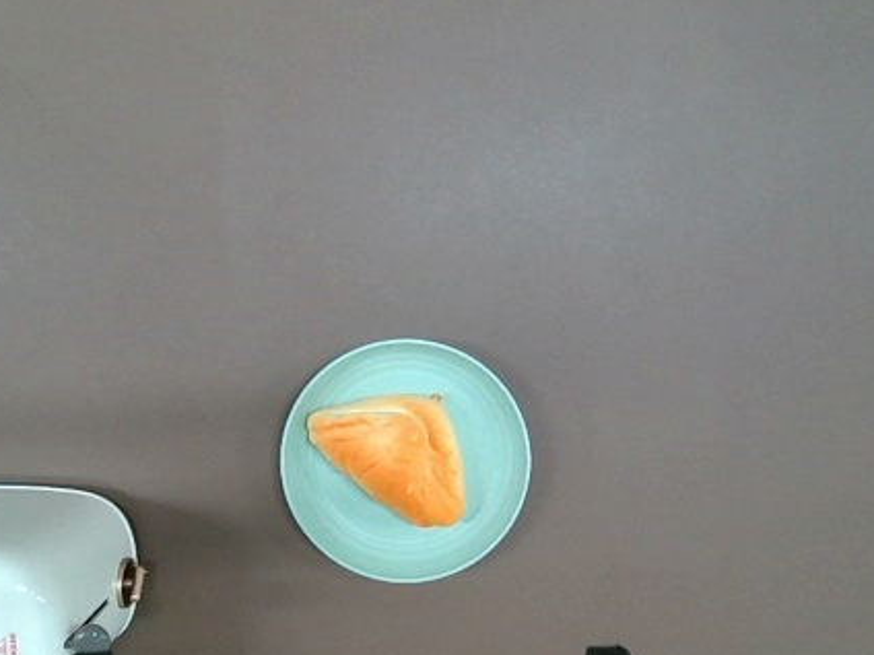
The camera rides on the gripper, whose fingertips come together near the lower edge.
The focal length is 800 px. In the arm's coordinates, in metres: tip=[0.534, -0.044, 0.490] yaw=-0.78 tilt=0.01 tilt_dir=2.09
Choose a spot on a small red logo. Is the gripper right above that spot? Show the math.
Small red logo: at (9, 647)
Spot straight below the gripper: (407, 360)
Gap right in the image ≈ -0.257 m
Gap up in the image ≈ -0.164 m
Image right, in the arm's axes = (cos(yaw), sin(yaw)) = (cos(-0.78), sin(-0.78)) = (0.711, -0.703)
Image up, in the arm's axes = (-sin(yaw), cos(yaw)) = (0.703, 0.711)
Move = gap right · image right + gap up · image up = -0.257 · (0.711, -0.703) + (-0.164) · (0.703, 0.711) = (-0.298, 0.064) m
New position = tip + move = (0.534, -0.044) + (-0.298, 0.064) = (0.236, 0.020) m
Length of the move = √((-0.298)² + 0.064²) = 0.305 m
Lined up (within 0.02 m)? 0.305 ≥ 0.02, so no
